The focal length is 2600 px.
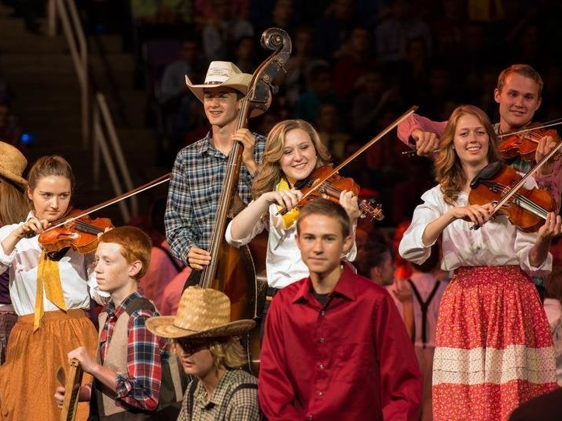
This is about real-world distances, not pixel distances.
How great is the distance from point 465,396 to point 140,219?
24.2 ft

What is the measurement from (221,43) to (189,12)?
5.58 ft

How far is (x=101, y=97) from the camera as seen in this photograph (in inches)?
910

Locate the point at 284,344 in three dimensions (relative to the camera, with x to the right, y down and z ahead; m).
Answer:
(0.01, 0.51, 9.81)

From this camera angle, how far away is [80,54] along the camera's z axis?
2667cm

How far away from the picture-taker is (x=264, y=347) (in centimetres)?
991

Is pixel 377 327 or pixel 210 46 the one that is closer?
pixel 377 327

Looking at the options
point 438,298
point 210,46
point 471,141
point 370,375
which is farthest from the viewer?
point 210,46

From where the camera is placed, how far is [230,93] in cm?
1240

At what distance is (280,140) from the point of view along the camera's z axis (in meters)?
11.5

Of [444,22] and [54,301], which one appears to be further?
[444,22]

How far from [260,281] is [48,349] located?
1208mm

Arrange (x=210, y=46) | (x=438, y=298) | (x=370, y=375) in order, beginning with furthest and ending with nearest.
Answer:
1. (x=210, y=46)
2. (x=438, y=298)
3. (x=370, y=375)

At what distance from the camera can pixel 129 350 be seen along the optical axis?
1066cm

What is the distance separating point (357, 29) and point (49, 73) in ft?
11.9

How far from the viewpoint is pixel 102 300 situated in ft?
39.6

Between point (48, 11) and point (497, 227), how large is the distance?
57.1ft

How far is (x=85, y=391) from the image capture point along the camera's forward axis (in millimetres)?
10995

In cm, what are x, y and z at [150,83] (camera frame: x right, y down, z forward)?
(-126, -123, 2513)

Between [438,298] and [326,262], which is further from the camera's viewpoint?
[438,298]

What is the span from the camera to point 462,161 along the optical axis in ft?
37.6

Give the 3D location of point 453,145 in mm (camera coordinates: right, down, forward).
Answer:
(764, -288, 11505)

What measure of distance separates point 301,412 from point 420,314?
6507 millimetres
